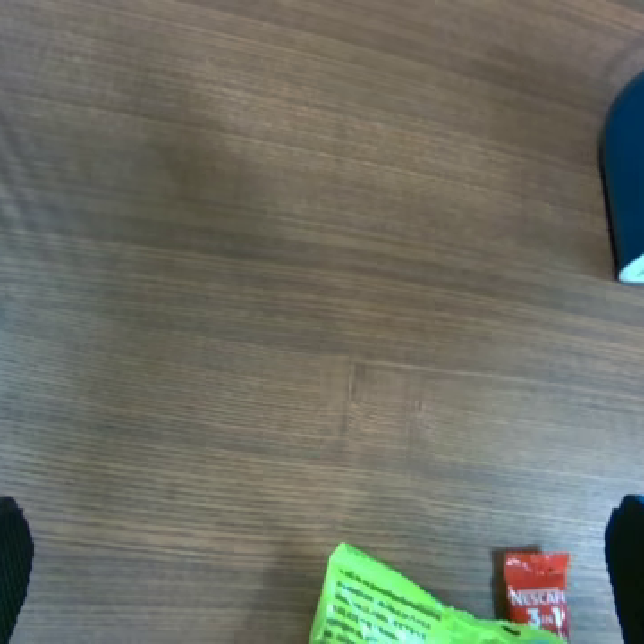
How far forward of the tool tip is the red sachet at pixel <533, 591>, along the tool axis? Tell me briefly.
12.7 cm ahead.
How far forward of the tool tip is the green packet at pixel <401, 607>, along the tool axis? Tell me briefly.
9.8 cm ahead.
For alignment with the green packet at pixel <401, 607>, would you move the gripper left or right? Tell me briefly.
Right, no doubt.
Need to align with the red sachet at pixel <533, 591>: what's my horizontal and vertical correction? Tell me briefly.
Move 10.5 cm to the right and 17.2 cm down.
